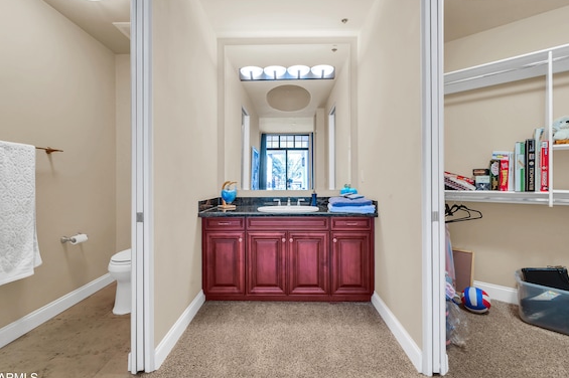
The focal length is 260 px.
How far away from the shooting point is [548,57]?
6.14 ft

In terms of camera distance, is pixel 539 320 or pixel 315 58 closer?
pixel 539 320

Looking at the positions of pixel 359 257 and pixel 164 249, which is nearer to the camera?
pixel 164 249

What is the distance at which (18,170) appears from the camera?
1.83 metres

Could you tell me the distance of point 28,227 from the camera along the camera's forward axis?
1.89 meters

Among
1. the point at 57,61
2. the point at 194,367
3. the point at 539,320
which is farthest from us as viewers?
the point at 57,61

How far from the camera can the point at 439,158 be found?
1.44 meters

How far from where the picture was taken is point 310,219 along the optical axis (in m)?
2.37

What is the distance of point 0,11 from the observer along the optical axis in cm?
182

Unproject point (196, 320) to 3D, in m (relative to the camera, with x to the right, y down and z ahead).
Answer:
(-0.71, 1.06, 2.12)

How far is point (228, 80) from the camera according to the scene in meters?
2.84

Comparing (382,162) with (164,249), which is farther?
(382,162)

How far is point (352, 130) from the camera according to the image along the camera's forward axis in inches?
110

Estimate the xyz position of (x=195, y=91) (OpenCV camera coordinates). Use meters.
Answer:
(-0.77, -0.85, 2.22)

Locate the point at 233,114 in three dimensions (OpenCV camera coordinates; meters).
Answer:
(-0.57, -0.84, 2.86)

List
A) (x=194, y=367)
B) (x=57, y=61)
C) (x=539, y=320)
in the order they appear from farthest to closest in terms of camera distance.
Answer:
(x=57, y=61) → (x=539, y=320) → (x=194, y=367)

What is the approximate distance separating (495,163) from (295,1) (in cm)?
220

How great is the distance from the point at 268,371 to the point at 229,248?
3.60 ft

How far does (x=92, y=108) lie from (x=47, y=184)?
2.96 feet

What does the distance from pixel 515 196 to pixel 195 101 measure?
2747 millimetres

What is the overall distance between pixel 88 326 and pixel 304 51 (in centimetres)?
321

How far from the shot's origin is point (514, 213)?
231 cm

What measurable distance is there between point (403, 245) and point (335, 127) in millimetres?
1558
